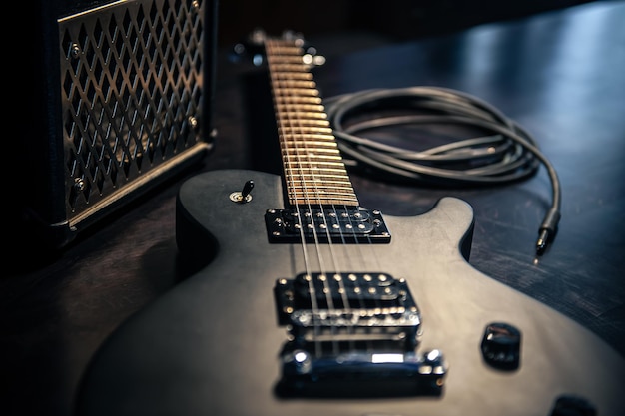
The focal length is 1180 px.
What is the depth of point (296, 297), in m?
0.764
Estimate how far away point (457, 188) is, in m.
1.014
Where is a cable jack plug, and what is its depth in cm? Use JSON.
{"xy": [547, 230], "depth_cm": 93.2}
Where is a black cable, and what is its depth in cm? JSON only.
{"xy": [448, 157], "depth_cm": 103.4}
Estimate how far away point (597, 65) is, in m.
1.304
